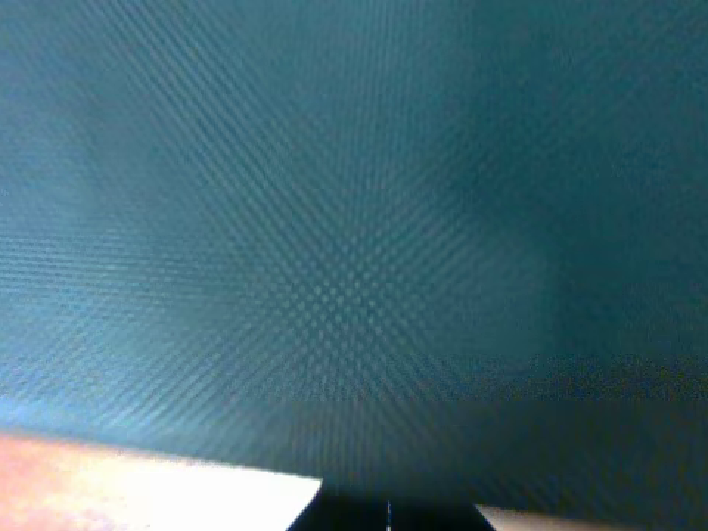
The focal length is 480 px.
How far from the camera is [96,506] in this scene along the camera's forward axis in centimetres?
14.7

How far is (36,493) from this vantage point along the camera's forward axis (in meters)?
0.15

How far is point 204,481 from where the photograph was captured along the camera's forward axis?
139 millimetres

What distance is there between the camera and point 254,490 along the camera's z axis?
0.13 metres

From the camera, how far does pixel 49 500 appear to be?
0.498 ft
